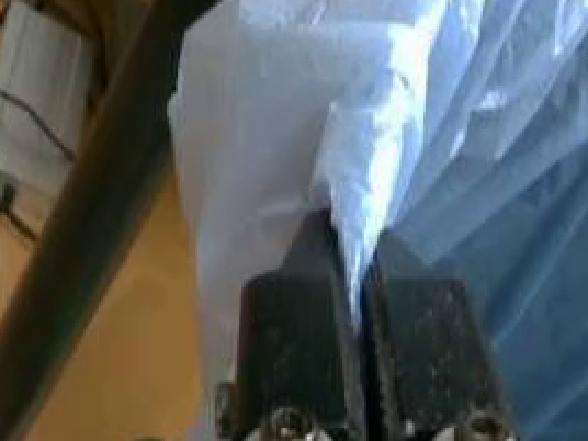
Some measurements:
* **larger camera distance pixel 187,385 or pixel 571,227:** Pixel 187,385.
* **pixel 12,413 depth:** 18.1 inches.
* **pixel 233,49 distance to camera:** 5.6 inches.
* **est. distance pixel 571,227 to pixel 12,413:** 14.8 inches.
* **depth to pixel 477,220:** 8.0 inches.
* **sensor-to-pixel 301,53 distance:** 5.4 inches.
